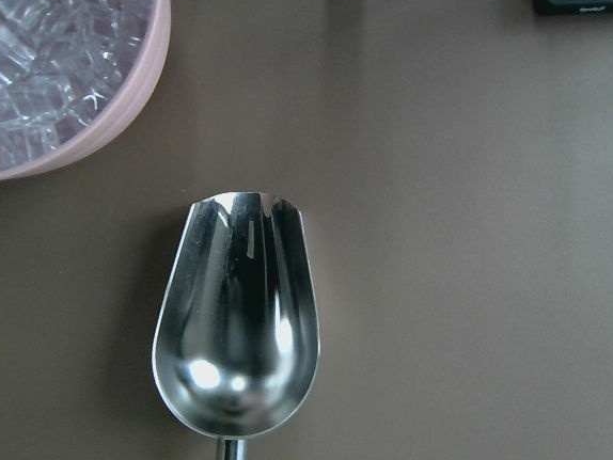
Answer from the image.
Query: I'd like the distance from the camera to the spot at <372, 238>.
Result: approximately 32.1 cm
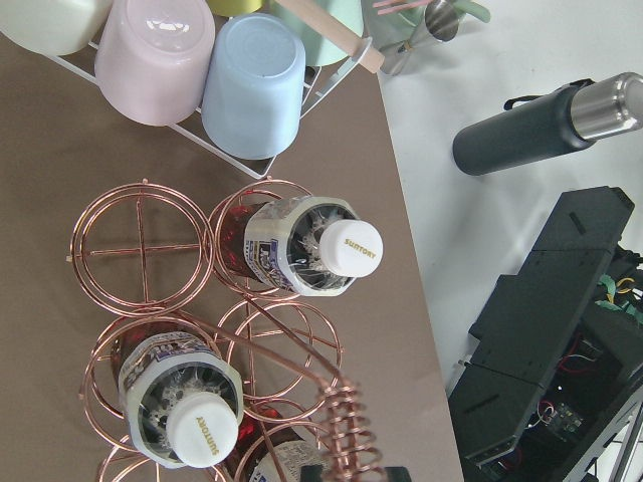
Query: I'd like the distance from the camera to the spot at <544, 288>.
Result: approximately 59.8 cm
